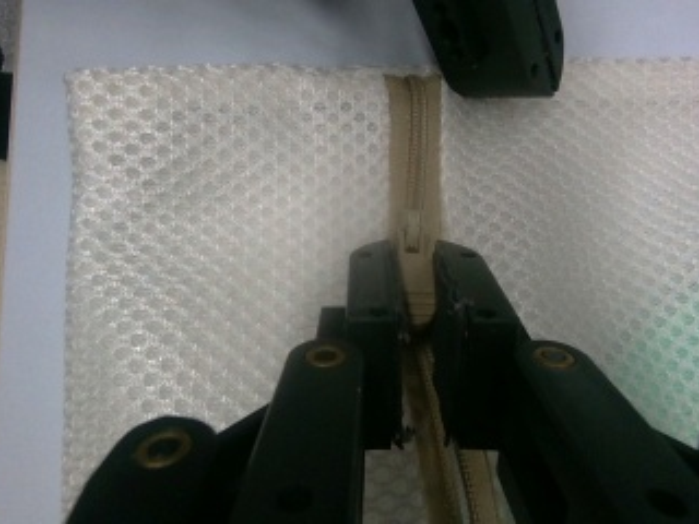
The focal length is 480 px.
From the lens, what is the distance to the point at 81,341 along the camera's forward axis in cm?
11.2

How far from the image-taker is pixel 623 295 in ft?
0.40

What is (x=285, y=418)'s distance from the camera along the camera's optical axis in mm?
59

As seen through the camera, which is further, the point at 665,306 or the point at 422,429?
the point at 665,306

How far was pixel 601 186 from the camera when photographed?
5.00 inches

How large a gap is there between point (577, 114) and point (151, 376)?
129 millimetres

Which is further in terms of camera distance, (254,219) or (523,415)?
(254,219)

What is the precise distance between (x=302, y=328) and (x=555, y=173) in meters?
0.08

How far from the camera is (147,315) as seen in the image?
0.365 ft

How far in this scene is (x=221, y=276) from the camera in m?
0.12

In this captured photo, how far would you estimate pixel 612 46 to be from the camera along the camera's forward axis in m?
0.14

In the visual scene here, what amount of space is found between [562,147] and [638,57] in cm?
4.1

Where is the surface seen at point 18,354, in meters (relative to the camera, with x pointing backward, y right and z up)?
(-0.112, -0.077, -0.022)

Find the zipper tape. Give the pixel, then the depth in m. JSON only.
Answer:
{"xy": [416, 121], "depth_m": 0.121}

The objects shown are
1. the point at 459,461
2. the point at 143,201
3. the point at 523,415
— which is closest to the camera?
the point at 523,415

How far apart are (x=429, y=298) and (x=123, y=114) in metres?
0.09

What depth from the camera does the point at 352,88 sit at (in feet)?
0.40

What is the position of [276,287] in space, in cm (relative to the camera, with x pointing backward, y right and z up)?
(-11.6, -1.8, -0.6)
